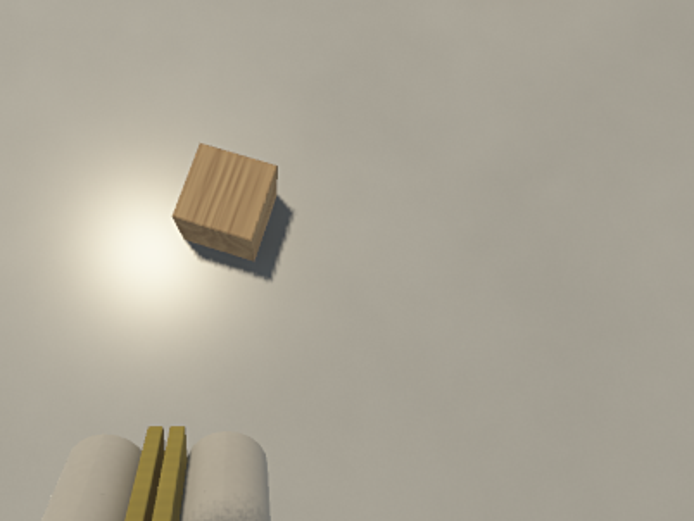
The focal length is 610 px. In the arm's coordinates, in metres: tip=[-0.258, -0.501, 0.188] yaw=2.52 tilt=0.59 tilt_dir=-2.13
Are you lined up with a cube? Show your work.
Cube: at (227, 200)
Where the gripper would land: (232, 440)
Gap right in the image: about 0.002 m
Gap up in the image: about 0.068 m
Image right, in the arm's axes = (cos(yaw), sin(yaw)) = (cos(2.52), sin(2.52)) = (-0.813, 0.582)
Image up, in the arm's axes = (-sin(yaw), cos(yaw)) = (-0.582, -0.813)
Move = gap right * image right + gap up * image up = 0.002 * (-0.813, 0.582) + 0.068 * (-0.582, -0.813) = (-0.041, -0.054) m
Target = tip + move = (-0.258, -0.501) + (-0.041, -0.054) = (-0.299, -0.555) m
Distance to move = sqrt((-0.041)^2 + (-0.054)^2) = 0.068 m
Lined up (within 0.02 m)? 0.068 >= 0.02, so no
